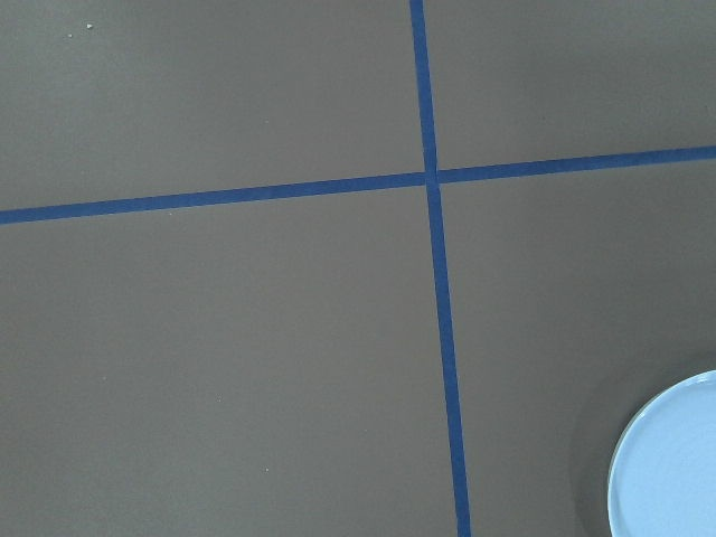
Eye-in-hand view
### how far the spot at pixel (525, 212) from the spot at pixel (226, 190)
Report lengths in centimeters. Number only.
23

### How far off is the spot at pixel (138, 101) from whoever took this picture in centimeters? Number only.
41

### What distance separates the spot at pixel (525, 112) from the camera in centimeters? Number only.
40

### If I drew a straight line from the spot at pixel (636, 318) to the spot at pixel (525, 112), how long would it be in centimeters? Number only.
18

